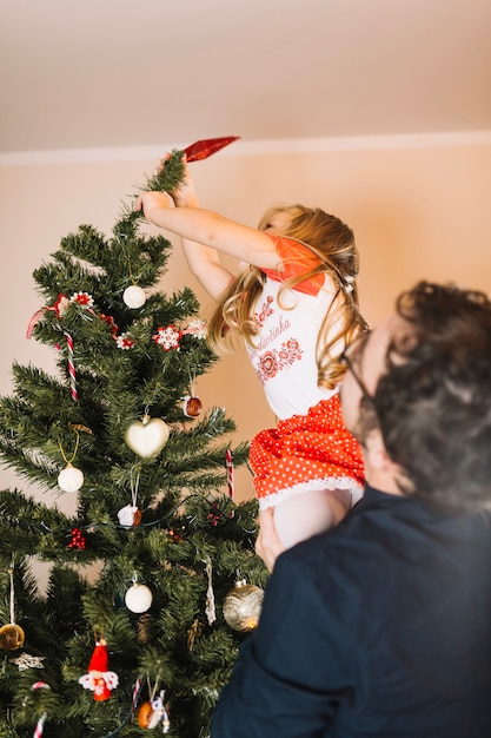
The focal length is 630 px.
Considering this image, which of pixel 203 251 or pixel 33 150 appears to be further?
pixel 33 150

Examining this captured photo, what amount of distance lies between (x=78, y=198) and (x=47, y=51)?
0.60 meters

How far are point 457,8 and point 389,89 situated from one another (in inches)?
13.7

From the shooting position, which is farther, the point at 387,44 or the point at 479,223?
the point at 479,223

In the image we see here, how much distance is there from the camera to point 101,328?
3.73 feet

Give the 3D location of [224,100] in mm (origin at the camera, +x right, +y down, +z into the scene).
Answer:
(-64, -807, 1904)

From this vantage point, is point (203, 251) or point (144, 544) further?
point (203, 251)

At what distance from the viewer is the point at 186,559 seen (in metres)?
1.21

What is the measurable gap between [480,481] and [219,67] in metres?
1.47

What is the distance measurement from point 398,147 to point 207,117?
677mm

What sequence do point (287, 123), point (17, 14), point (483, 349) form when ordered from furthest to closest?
point (287, 123) → point (17, 14) → point (483, 349)

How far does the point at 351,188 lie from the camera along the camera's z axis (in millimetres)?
2174

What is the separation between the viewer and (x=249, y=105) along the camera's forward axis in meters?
1.94

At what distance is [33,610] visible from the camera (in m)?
1.18

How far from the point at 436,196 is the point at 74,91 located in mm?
1217

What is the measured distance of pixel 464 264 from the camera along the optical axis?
216 cm

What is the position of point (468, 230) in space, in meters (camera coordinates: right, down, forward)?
(0.76, -0.47, 2.16)

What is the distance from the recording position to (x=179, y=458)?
3.92 ft

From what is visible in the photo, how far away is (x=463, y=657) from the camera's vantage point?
2.24ft

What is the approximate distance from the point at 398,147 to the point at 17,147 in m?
1.31

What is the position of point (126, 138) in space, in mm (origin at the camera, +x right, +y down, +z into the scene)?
(-397, -768, 2109)

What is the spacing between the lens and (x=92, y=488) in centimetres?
116

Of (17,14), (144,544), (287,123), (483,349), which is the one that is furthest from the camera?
(287,123)
